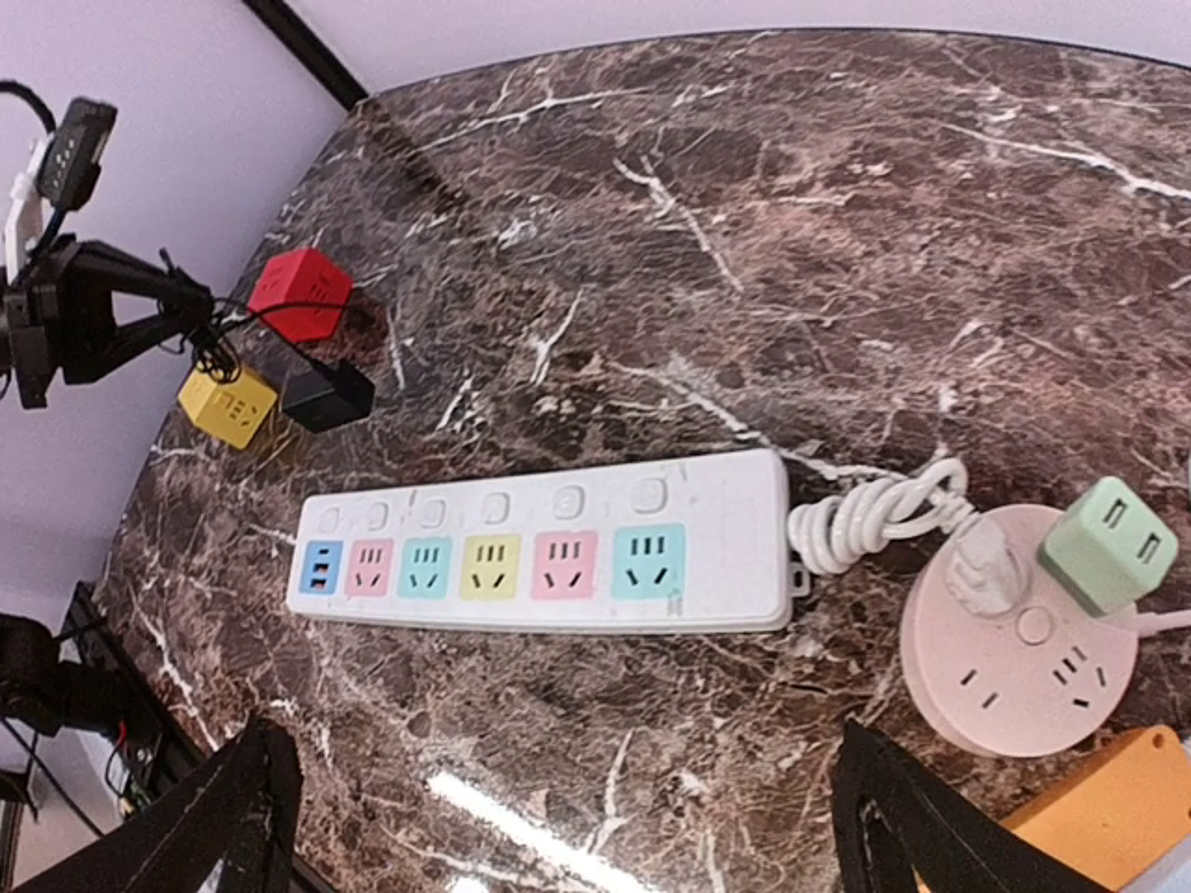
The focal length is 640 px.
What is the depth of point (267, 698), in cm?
38.5
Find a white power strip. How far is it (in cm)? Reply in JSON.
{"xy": [652, 547], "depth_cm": 27.9}
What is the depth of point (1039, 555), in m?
0.198
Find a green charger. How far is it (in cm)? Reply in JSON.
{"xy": [1110, 549], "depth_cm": 15.7}
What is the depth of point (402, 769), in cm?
32.1
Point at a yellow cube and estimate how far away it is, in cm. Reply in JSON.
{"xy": [226, 410], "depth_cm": 47.6}
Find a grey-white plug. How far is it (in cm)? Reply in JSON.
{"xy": [987, 577], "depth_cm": 19.2}
